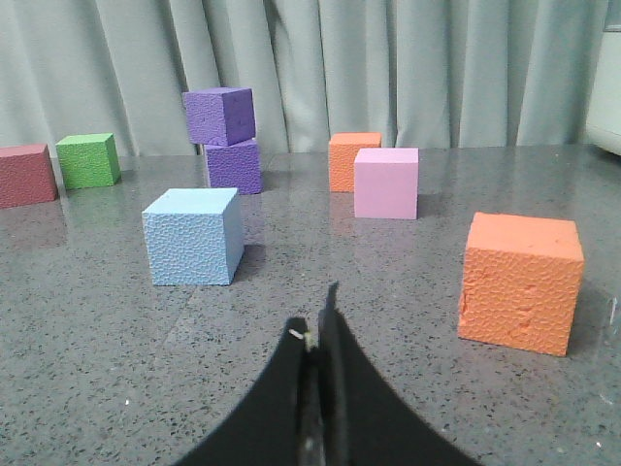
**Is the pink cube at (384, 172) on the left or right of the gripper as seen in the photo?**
Right!

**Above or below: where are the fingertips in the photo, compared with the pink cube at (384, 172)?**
The fingertips appear below the pink cube at (384, 172) in the photo.

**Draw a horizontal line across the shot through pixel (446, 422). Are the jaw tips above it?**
Yes.

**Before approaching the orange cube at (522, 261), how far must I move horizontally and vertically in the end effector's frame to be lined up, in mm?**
Move the gripper 112 mm right and 40 mm down.

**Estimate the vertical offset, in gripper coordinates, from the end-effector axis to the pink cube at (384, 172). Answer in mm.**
For the arm to point straight at the pink cube at (384, 172), its up/down shift in the end effector's frame is 47 mm down.

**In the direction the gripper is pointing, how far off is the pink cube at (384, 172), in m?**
The pink cube at (384, 172) is 0.353 m ahead.

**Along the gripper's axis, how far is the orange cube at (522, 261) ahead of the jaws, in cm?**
I'd say 13.8 cm.

